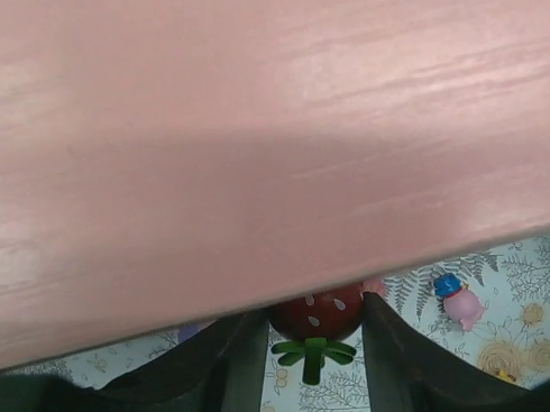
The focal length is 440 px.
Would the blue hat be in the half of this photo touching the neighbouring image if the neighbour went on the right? yes
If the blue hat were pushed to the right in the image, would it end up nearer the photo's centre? no
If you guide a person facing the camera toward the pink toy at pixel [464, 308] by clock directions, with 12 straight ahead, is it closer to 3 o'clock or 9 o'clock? 9 o'clock
